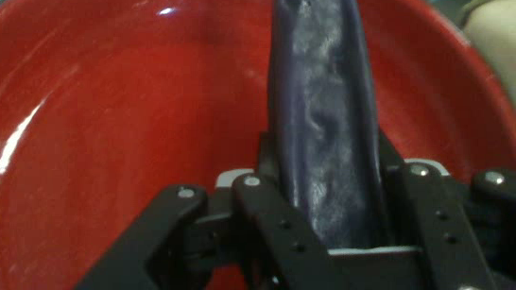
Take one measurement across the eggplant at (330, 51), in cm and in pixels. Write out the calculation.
True size: about 2.8 cm
Edges: (271, 58), (365, 48)
Apparent size = sqrt((365 - 271)^2 + (58 - 48)^2) = 95 px
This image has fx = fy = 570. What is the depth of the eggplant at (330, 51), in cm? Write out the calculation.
Distance from the camera = focal length * true size / apparent size = 570 * 2.8 / 95 = 16.8 cm
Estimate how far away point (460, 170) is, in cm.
24.4
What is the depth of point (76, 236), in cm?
23.1
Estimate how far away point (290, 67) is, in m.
0.17
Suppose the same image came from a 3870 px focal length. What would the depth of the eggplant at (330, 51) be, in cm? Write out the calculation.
Distance from the camera = focal length * true size / apparent size = 3870 * 2.8 / 95 = 114.1 cm
